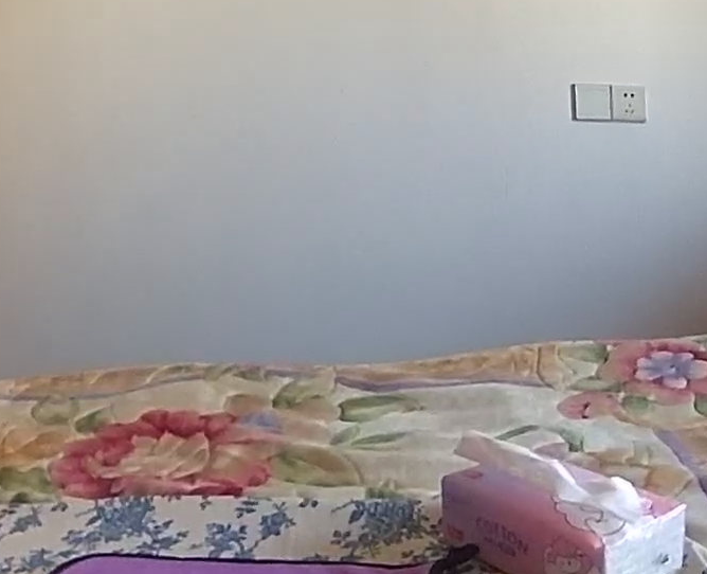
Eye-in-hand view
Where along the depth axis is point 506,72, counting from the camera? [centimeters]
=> 169 centimeters
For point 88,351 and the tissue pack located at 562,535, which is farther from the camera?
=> point 88,351
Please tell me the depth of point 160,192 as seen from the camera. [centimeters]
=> 181 centimeters
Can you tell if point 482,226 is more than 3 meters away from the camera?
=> no
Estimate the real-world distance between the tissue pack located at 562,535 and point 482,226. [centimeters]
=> 134 centimeters
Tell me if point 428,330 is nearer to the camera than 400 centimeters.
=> yes
